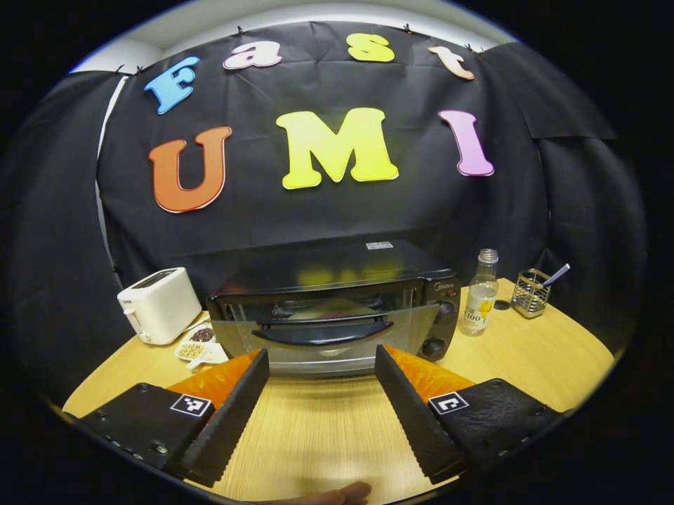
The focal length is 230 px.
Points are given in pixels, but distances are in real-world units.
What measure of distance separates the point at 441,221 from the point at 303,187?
426 millimetres

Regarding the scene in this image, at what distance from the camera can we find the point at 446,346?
0.277 meters

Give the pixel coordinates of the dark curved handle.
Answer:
[326, 332]

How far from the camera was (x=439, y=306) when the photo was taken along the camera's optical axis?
25.5 cm

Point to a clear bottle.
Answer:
(481, 294)

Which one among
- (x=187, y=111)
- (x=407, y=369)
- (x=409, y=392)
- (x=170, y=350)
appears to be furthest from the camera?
(x=187, y=111)

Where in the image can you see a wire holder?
(531, 294)

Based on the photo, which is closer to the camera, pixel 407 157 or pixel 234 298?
pixel 234 298

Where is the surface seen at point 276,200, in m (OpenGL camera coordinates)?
(-0.171, 0.170, -0.606)

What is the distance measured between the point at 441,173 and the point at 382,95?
35.1 centimetres

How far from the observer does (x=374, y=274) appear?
11.03 inches

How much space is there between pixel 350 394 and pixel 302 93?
0.874 m

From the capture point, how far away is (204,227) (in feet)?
1.942

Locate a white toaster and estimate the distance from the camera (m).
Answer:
(157, 305), 0.371 m

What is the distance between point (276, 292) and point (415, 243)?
50.0 cm

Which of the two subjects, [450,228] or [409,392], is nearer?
[409,392]

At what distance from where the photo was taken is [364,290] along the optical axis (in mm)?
253

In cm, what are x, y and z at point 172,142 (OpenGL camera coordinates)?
(-53.3, 42.3, -50.3)

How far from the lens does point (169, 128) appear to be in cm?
49.0

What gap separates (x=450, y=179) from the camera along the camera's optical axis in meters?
0.597

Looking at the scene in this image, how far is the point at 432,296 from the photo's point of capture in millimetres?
253
